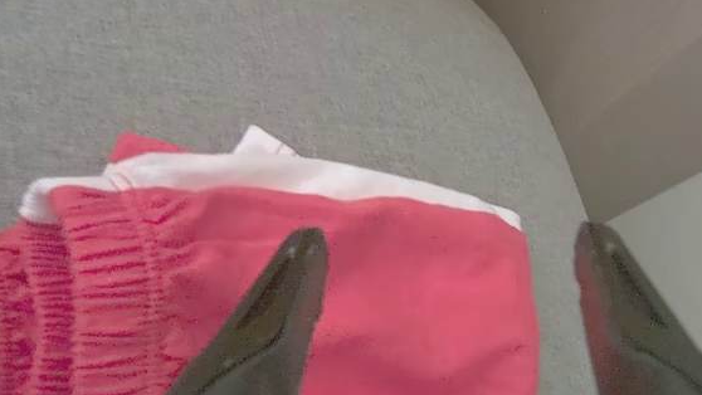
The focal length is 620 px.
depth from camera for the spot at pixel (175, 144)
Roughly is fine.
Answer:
Approximately 8 in.
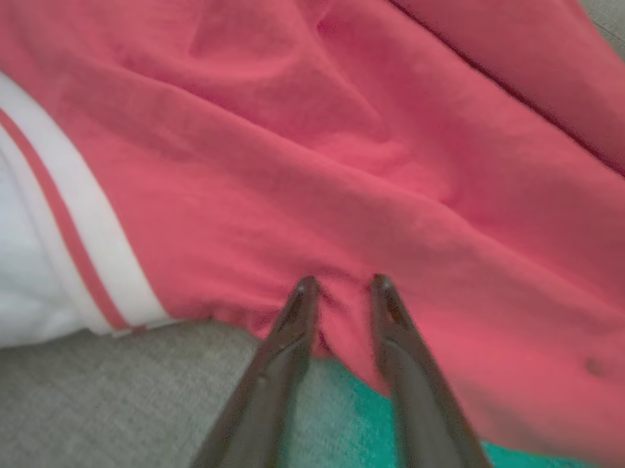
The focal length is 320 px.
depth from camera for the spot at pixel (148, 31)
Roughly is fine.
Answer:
Approximately 5 in.
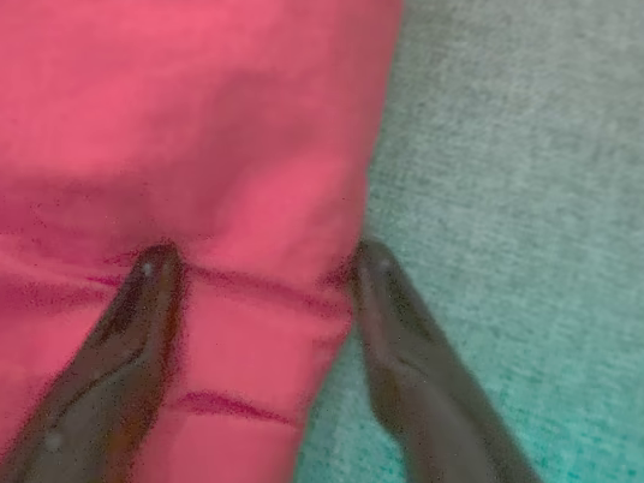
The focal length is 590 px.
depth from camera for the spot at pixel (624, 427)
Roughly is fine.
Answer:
Approximately 4 in.
